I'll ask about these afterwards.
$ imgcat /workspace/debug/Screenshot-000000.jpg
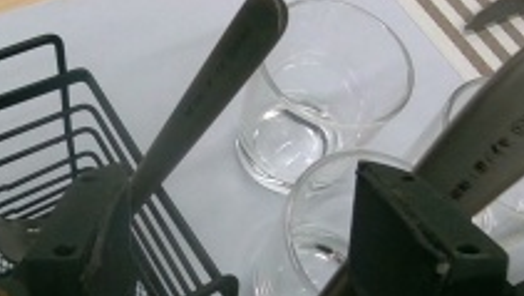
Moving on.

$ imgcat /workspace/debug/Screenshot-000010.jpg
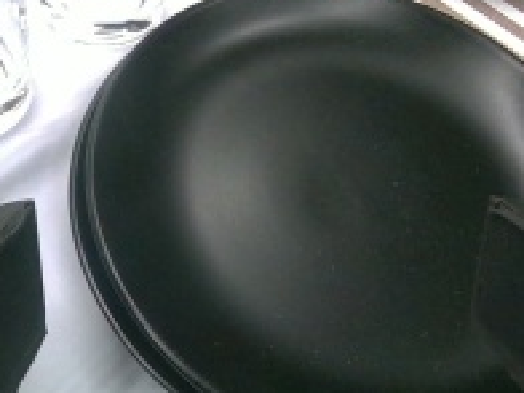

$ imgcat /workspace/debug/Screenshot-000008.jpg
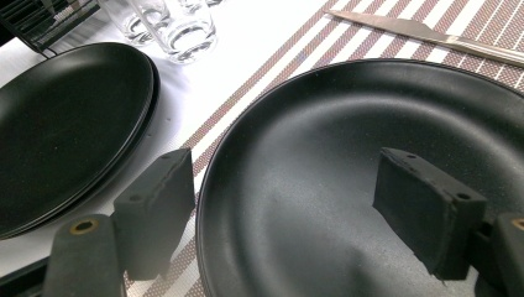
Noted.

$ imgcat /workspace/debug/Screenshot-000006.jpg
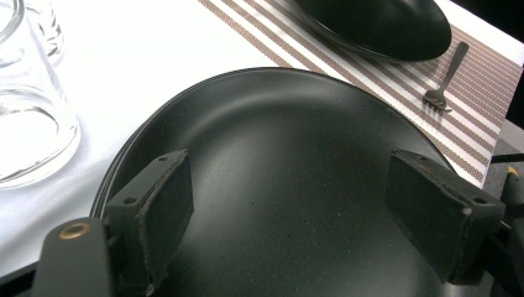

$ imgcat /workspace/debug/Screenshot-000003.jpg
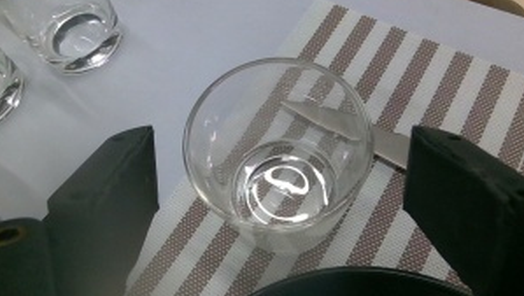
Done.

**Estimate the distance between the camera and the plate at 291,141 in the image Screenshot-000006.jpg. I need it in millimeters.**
184 millimetres

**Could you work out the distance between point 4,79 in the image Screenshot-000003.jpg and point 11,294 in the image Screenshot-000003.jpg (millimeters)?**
272 millimetres

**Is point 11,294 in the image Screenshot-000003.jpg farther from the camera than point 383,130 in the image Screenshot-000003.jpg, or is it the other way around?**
point 383,130 in the image Screenshot-000003.jpg

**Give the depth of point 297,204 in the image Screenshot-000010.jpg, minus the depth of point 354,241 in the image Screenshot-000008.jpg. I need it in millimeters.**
85 millimetres

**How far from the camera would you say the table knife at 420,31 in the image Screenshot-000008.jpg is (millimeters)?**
234 millimetres

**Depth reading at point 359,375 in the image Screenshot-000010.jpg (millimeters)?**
204 millimetres

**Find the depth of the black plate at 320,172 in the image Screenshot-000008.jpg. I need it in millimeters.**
181 millimetres

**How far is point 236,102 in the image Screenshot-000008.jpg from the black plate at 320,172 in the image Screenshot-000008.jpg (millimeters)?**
106 millimetres

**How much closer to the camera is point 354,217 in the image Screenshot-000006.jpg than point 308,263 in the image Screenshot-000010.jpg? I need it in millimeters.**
61 millimetres

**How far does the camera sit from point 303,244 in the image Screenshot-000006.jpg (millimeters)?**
150 millimetres

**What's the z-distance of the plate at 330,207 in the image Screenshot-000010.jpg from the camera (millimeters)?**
240 millimetres

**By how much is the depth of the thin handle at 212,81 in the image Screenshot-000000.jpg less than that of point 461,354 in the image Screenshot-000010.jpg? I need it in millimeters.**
87 millimetres

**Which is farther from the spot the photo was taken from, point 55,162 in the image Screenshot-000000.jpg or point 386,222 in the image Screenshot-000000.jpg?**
point 55,162 in the image Screenshot-000000.jpg

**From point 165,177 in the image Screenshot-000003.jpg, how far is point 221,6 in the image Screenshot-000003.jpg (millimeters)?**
144 millimetres

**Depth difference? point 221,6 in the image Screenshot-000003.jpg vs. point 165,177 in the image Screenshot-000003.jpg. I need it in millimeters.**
56 millimetres

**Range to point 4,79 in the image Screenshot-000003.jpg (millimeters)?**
265 millimetres

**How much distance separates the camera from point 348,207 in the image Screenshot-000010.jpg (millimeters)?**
242 millimetres

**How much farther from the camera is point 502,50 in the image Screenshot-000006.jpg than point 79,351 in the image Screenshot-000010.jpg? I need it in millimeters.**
166 millimetres

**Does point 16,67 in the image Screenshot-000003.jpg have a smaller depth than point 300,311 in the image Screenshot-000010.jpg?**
nope

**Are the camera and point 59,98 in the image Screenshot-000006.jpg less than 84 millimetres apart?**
nope

